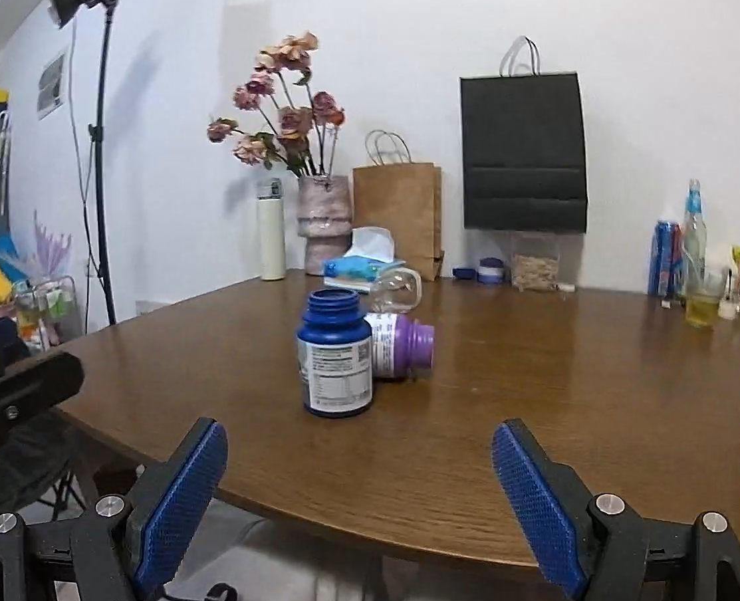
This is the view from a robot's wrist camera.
From this vantage point, how far off is the point at <548, 229>? Roughly is fine. Reply in plain English.
=> Relative to the camera, the point at <548, 229> sits at a depth of 72 centimeters.
For this image, determine the depth of the point at <637, 506>. Roughly is fine. Reply in plain English.
=> The point at <637, 506> is at a depth of 19 centimeters.
How far off is the point at <364, 114> from whoever took this picture? Roughly is fine. Reply in plain English.
=> Seen from the camera, the point at <364, 114> lies at a depth of 94 centimeters.
